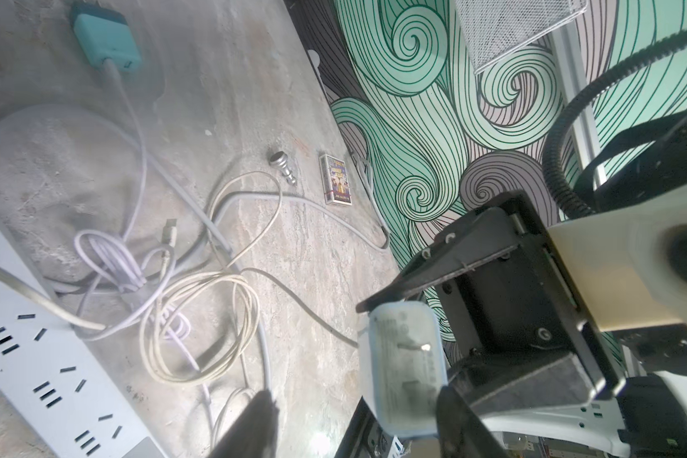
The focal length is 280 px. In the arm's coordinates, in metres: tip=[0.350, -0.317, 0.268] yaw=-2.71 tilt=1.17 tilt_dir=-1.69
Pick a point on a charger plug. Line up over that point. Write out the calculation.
Charger plug: at (400, 369)
Spot straight below the gripper: (123, 385)
Offset right in the image ≈ 0.013 m
Offset up in the image ≈ 0.008 m
Image right, in the arm's axes = (cos(yaw), sin(yaw)) = (cos(-2.71), sin(-2.71)) = (-0.908, -0.418)
Image up, in the arm's axes = (-sin(yaw), cos(yaw)) = (0.418, -0.908)
Move = offset right × image right + offset up × image up = 0.013 × (-0.908, -0.418) + 0.008 × (0.418, -0.908) = (-0.008, -0.013) m
New position = tip + move = (0.350, -0.317) + (-0.008, -0.013) = (0.342, -0.330) m
Length of the move = √((-0.008)² + (-0.013)²) = 0.015 m
Lined up already (within 0.02 m)? 0.015 < 0.02, so yes
